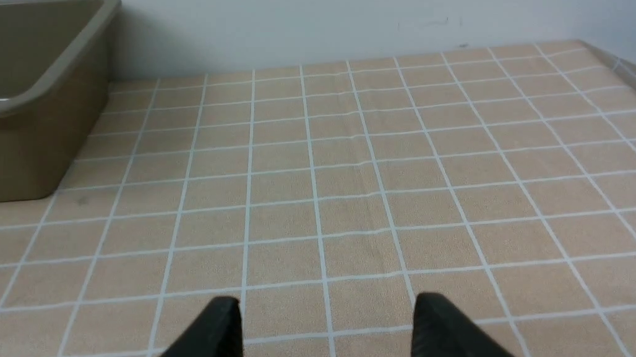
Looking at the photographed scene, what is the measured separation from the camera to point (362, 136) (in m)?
0.463

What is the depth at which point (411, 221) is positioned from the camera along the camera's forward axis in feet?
1.217

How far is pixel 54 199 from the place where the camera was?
412mm

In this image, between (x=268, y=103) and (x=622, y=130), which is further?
(x=268, y=103)

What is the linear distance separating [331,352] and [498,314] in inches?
3.64

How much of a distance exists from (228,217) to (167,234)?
0.042 metres

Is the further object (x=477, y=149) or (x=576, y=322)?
(x=477, y=149)

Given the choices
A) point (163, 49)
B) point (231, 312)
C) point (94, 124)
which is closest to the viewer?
point (231, 312)

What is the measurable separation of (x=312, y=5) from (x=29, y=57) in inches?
10.83

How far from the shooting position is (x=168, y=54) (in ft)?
1.876

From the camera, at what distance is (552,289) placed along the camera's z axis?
0.316m

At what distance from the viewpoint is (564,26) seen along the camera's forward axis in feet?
1.929

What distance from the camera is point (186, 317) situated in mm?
313

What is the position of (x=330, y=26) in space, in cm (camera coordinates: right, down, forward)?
(1.2, -15.3, 56.7)

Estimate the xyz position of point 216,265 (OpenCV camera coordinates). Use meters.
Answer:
(-0.063, 0.054, 0.347)

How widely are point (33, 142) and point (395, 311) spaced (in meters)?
0.263

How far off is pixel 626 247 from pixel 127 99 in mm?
436

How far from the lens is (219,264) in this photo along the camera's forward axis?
34.8cm

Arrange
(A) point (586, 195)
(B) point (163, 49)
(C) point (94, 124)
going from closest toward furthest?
(A) point (586, 195)
(C) point (94, 124)
(B) point (163, 49)

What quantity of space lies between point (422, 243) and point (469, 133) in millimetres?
142

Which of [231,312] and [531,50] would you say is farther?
[531,50]

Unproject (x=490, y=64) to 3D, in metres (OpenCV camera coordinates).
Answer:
(0.170, -0.112, 0.560)

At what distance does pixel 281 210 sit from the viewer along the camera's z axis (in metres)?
0.387
